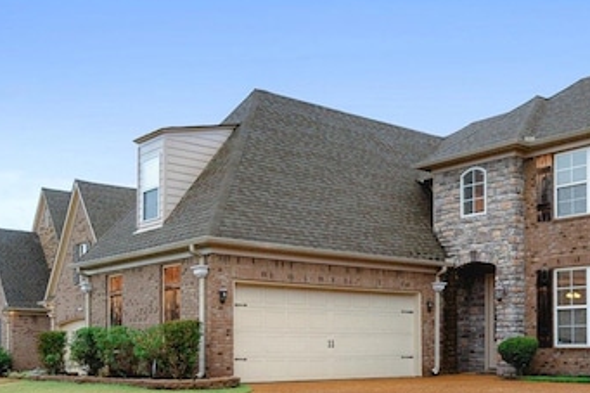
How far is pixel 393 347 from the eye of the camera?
19.0 meters

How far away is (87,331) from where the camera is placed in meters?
19.4

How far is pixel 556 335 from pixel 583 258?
1.87 metres

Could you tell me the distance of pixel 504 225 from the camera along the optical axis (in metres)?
18.0

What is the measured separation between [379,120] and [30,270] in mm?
17636

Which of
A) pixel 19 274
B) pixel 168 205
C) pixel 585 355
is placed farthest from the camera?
pixel 19 274

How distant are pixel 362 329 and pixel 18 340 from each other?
61.0 feet

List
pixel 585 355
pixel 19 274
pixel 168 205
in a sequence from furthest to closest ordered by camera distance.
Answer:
pixel 19 274 → pixel 168 205 → pixel 585 355

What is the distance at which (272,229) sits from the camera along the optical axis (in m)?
17.3

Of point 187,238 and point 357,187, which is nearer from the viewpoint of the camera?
point 187,238

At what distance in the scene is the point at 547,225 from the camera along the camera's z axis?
56.1ft

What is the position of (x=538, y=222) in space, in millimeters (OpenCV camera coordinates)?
(5719, 597, 17332)

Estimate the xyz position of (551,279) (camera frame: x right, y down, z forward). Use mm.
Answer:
(5861, 1892, 16820)

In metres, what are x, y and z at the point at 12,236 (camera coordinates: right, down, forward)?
(-12.21, 1.80, 34.68)

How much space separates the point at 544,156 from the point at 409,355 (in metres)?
6.10

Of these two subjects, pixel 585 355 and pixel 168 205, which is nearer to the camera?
pixel 585 355

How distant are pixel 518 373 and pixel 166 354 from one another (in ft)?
25.6

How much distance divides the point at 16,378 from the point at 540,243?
1558 cm

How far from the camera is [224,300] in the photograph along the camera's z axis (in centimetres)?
1656

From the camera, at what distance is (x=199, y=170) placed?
64.7ft

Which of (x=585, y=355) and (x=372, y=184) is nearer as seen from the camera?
(x=585, y=355)

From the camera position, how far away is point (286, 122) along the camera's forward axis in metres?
21.0

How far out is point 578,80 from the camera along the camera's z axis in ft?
62.9
